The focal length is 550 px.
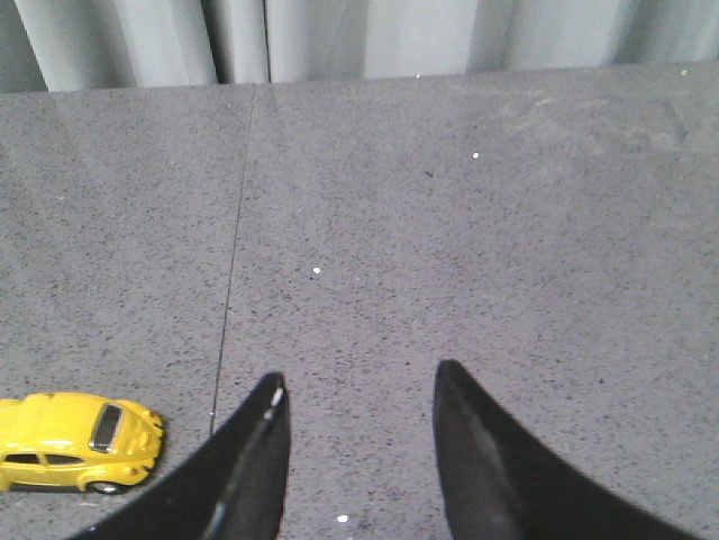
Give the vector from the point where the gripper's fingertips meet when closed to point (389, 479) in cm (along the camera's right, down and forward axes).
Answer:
(1.5, 8.9, 18.6)

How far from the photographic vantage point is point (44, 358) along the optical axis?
1.193ft

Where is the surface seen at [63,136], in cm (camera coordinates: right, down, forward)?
(-29.1, -11.9, 55.5)

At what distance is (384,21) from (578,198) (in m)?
0.303

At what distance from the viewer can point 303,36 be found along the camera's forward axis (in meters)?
0.612

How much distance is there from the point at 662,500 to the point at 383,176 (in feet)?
1.051

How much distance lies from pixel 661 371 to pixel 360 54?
47.2cm

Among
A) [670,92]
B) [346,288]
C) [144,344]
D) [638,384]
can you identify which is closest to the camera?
[638,384]

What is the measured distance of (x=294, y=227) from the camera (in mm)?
452

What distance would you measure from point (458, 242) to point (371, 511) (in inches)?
8.58

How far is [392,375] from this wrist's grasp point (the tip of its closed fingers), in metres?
0.238

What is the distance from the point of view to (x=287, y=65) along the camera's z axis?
0.629 metres

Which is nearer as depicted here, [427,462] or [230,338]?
[427,462]

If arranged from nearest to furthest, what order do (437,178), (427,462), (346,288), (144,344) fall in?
(427,462), (144,344), (346,288), (437,178)

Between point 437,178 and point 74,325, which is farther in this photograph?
point 437,178

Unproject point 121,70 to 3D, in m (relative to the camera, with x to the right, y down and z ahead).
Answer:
(-0.270, -0.215, 0.644)

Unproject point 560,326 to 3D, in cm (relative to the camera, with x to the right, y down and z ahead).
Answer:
(13.8, 4.7, 37.6)

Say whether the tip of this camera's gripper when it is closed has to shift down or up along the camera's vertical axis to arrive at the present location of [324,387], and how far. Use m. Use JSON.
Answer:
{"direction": "down", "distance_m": 0.049}

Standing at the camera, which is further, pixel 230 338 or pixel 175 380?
pixel 230 338

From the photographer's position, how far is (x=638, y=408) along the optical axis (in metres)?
0.330

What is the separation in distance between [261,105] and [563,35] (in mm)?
353

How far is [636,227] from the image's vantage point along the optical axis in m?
0.446

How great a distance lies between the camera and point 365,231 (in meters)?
0.448

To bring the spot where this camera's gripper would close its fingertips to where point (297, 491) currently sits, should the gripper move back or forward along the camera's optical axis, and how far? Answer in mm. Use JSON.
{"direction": "forward", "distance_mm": 183}

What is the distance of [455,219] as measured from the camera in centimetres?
45.6

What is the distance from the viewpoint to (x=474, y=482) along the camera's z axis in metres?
0.083

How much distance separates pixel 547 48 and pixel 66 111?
539 mm
